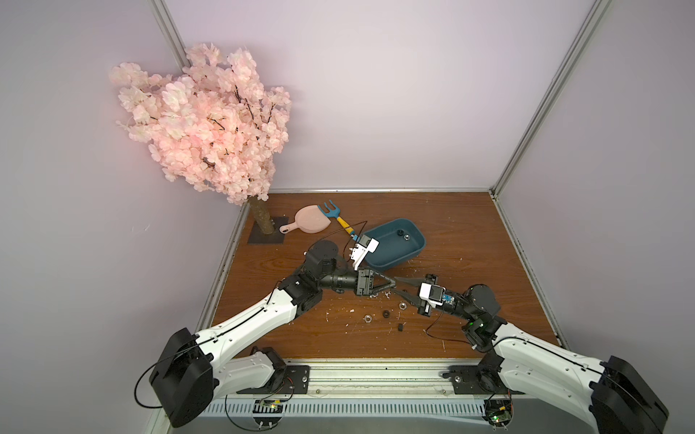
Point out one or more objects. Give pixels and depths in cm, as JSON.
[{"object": "blue yellow toy rake", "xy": [332, 211], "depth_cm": 114.8}, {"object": "pink plastic dustpan", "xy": [309, 219], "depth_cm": 113.5}, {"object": "dark square tree base", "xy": [277, 237], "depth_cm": 107.3}]
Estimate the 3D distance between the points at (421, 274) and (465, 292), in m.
0.363
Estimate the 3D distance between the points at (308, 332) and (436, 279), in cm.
46.2
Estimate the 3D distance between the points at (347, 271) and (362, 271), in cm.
4.4
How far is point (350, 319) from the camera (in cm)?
86.3
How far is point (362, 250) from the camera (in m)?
0.657
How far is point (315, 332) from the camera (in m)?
0.835
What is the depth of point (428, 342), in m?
0.817
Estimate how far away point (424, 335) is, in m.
0.829
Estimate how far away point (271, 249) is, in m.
1.049
